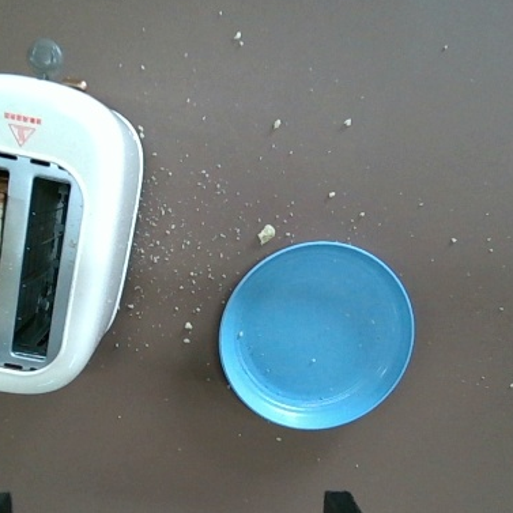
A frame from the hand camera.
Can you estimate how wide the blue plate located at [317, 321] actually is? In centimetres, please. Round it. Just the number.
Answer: 20
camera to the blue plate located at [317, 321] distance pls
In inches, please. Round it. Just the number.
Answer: 21
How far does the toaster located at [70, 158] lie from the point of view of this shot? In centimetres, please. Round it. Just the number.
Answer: 34
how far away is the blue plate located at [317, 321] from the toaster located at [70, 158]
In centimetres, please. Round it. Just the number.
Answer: 31
